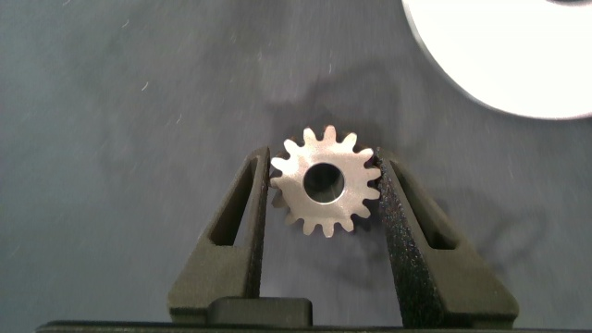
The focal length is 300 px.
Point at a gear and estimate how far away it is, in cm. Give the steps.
Position in the image: (317, 195)
Endpoints: (323, 230), (327, 126)
Size in the image = √((327 - 323)² + (230 - 126)²) = 104 px
True size ≈ 4.1 cm
Distance = focal length × true size / size in the image = 300 × 4.1 / 104 = 11.8 cm
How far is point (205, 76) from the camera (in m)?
0.14
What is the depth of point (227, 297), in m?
0.06
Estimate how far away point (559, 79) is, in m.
0.12
